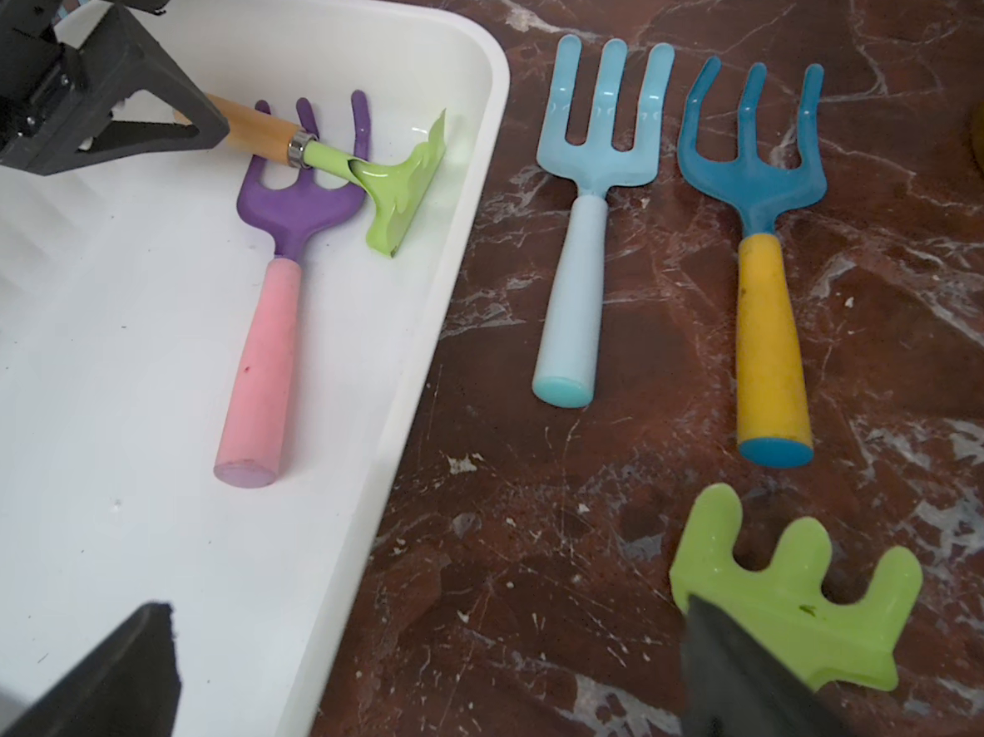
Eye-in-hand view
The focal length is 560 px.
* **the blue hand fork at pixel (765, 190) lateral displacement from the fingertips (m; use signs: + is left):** -0.174
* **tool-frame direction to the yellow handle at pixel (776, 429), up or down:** down
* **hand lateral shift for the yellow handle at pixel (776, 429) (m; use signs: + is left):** -0.134
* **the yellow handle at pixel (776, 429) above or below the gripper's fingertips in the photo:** above
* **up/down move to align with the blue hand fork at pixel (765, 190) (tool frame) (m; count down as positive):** -0.009
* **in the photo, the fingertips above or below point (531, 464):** below
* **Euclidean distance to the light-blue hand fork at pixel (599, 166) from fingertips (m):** 0.260
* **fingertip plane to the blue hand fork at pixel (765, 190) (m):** 0.221
